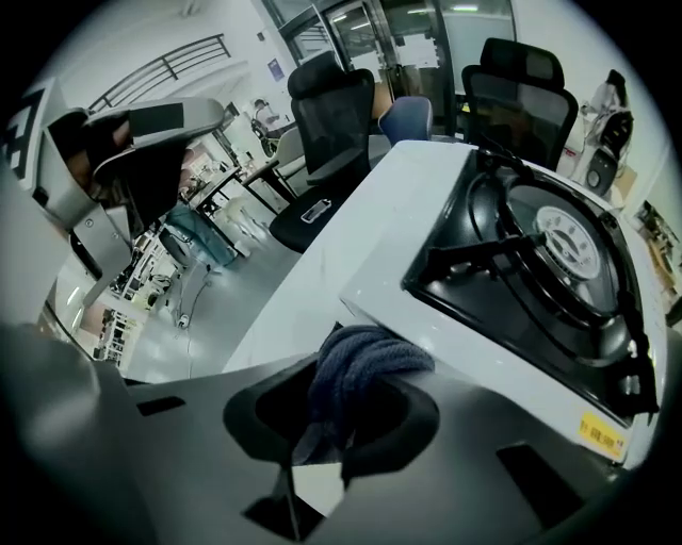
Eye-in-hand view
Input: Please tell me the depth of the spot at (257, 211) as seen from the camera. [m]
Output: 2.226 meters.
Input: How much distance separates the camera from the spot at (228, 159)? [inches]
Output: 167.3 inches.
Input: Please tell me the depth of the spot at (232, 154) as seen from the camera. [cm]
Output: 424.8 centimeters.
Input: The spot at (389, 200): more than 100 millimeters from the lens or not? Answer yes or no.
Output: Yes.
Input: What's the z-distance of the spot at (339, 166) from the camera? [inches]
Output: 15.9 inches.
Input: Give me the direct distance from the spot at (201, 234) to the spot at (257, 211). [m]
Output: 1.042 meters.
